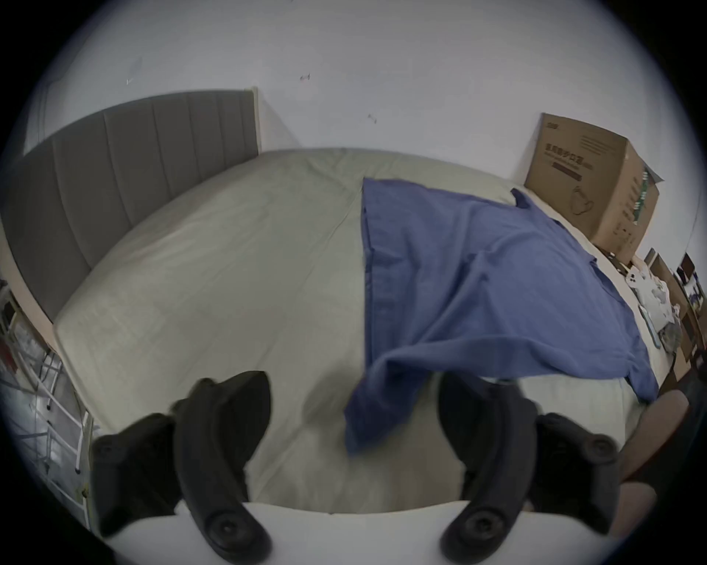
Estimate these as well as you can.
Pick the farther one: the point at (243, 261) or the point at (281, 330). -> point at (243, 261)
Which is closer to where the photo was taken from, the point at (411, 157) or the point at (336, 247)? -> point at (336, 247)
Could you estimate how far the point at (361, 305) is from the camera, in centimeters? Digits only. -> 19.0
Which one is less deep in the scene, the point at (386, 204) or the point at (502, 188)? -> point at (386, 204)
